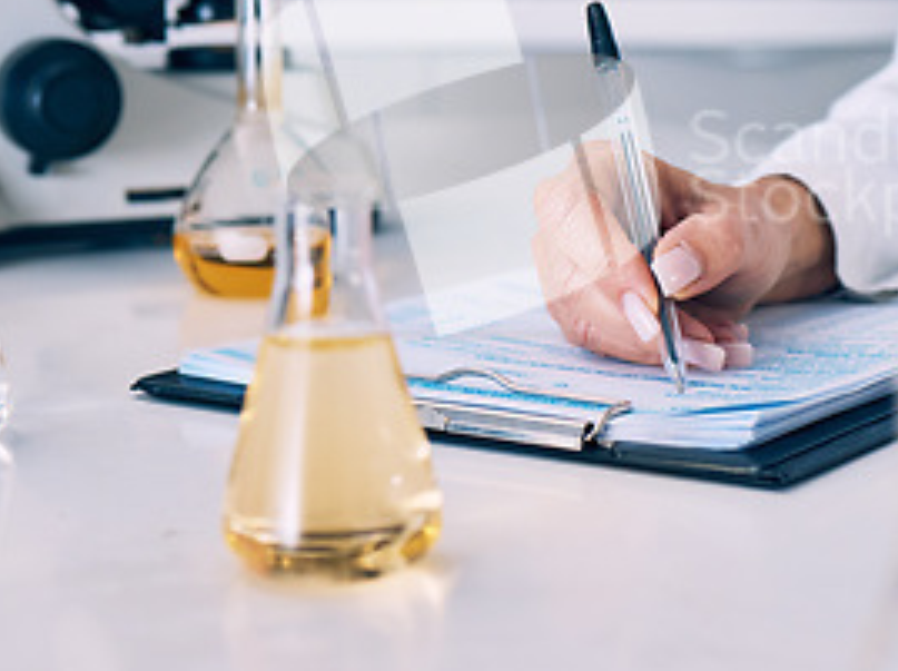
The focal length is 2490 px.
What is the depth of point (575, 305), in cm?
86.4
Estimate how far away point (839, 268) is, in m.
0.997
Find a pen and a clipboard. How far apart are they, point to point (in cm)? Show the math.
Pen: pixel (632, 175), depth ≈ 83.1 cm
Clipboard: pixel (676, 462), depth ≈ 77.7 cm
Difference across the image ≈ 9.0 cm
Depth difference = 83.1 - 77.7 = 5.4 cm
Straight-line distance = √(difference across the image² + depth difference²) = √(9.0² + 5.4²) = 10.5 cm
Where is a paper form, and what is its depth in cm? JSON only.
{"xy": [729, 398], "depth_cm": 80.5}
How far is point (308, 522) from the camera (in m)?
0.682
